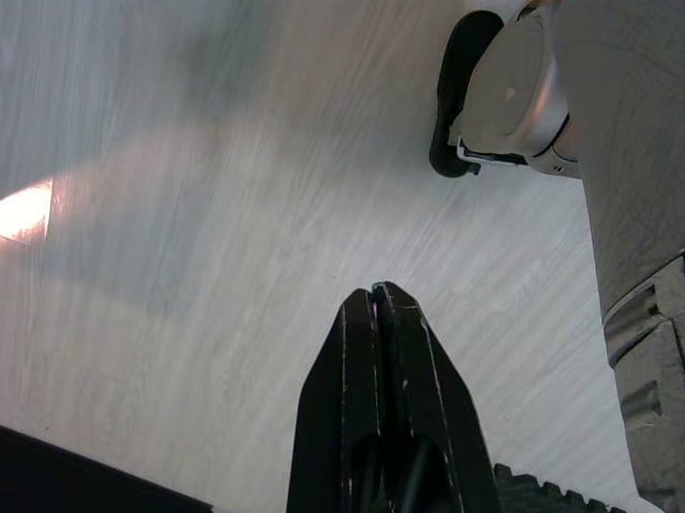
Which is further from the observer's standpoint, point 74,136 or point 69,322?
point 69,322

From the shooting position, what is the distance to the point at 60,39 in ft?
1.875

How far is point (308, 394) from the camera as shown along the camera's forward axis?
7.4 centimetres

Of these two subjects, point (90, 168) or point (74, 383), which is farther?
point (74, 383)

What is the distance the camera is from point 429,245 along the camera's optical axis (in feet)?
2.129

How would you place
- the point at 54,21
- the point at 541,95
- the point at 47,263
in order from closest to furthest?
the point at 541,95 → the point at 54,21 → the point at 47,263

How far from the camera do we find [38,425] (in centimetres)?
84.4

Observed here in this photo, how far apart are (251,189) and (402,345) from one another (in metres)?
0.586

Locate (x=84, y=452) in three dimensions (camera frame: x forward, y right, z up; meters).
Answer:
(0.881, -0.527, -0.400)

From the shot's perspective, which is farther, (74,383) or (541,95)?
(74,383)

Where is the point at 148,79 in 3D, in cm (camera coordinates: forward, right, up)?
(58.1, -26.1, 23.8)

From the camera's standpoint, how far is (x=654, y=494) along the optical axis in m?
0.101

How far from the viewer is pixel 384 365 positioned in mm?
78

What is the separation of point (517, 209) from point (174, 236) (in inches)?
20.30

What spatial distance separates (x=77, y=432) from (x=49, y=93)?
63.8cm

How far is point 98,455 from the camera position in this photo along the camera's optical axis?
891mm

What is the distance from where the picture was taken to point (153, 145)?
0.611 m

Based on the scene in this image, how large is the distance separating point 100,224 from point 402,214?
469mm

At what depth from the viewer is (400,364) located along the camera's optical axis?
7.3 cm

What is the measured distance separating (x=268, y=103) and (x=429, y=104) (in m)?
0.214

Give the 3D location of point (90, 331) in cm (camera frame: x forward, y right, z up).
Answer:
(77.8, -45.3, -13.5)

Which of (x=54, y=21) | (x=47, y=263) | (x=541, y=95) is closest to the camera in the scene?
(x=541, y=95)

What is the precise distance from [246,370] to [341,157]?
427 millimetres
